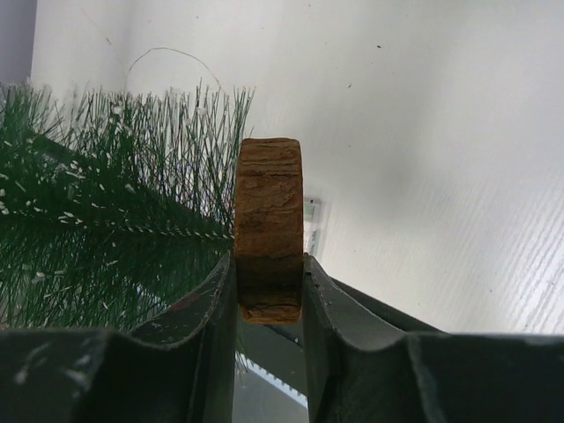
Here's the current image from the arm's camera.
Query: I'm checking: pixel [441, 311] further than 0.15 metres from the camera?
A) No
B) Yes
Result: B) Yes
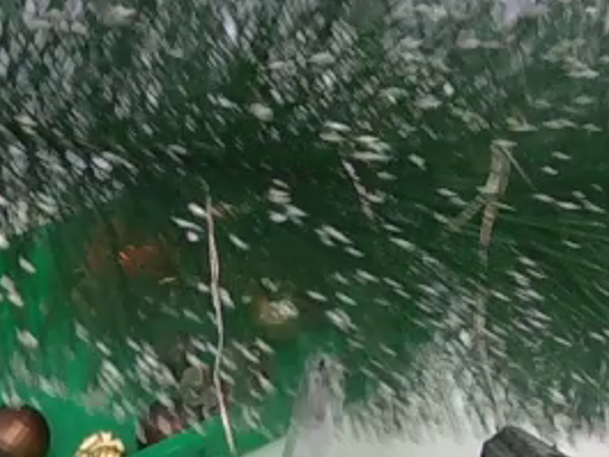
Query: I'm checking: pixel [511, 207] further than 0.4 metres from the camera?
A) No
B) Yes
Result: A) No
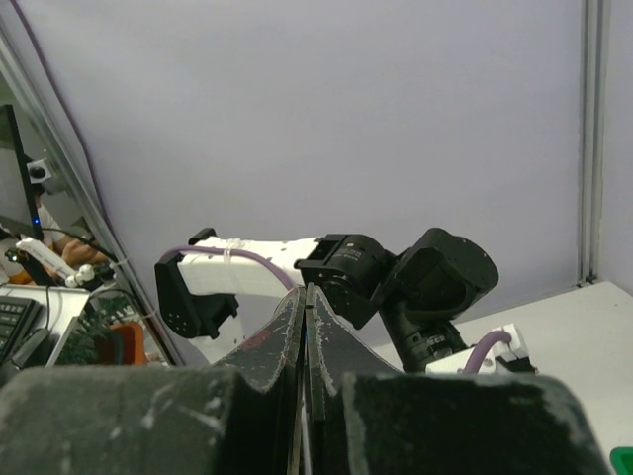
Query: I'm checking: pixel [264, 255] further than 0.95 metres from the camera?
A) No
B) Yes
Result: A) No
